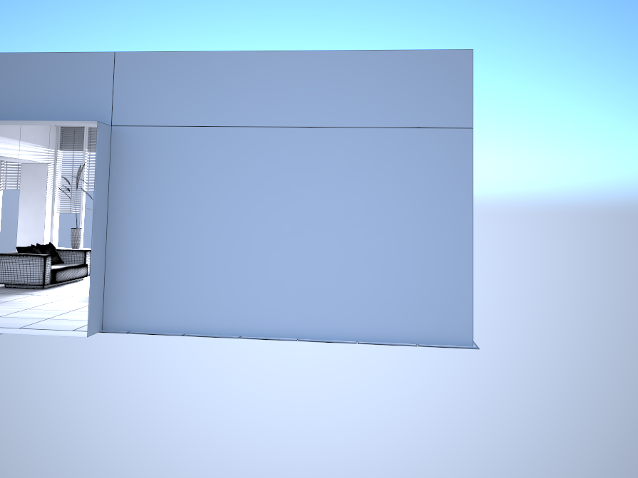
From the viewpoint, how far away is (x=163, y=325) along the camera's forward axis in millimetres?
6811

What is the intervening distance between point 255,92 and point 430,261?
256 centimetres

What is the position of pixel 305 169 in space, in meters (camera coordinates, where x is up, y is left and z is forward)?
(0.73, 0.14, 6.62)

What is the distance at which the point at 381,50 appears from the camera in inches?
256

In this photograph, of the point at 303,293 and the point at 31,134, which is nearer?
the point at 303,293

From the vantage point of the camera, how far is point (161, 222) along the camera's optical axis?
6772 mm

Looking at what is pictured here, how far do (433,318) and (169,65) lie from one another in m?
3.89

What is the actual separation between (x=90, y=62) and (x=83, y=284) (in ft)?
16.6

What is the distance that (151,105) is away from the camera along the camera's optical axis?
673 cm

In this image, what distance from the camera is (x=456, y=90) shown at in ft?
21.2

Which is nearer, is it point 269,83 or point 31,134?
point 269,83

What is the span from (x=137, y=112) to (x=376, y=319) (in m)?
3.39

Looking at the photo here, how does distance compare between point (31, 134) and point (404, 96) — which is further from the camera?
point (31, 134)

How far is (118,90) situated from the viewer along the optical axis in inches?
266

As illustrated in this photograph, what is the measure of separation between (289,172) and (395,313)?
1816 millimetres

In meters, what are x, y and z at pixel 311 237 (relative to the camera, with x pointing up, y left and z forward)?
(0.02, 0.08, 6.65)

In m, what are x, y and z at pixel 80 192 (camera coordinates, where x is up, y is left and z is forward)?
(0.98, 5.12, 13.34)

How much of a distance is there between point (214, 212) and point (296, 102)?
4.84 feet

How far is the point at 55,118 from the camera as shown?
22.4 feet

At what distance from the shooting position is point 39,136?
12.6 m

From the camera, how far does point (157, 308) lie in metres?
6.81
